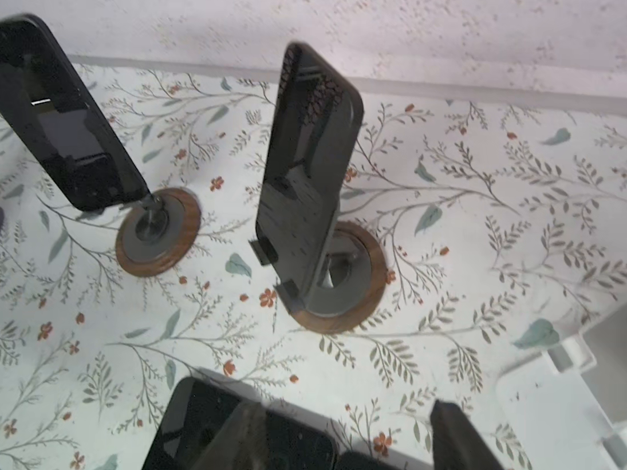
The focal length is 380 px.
Q: In the camera's view, would moving the gripper a little to the left bring it sideways nearer to the slim black phone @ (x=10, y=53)?
A: yes
Q: In a list sorted by decreasing x-coordinate, would an object exactly at the image centre come after or before the slim black phone?
A: before
Q: If a pan meant to centre the phone stand @ (x=155, y=237) went the right way but far too far, which edge of the view would the phone stand @ (x=155, y=237) drift toward, left or right?
A: right
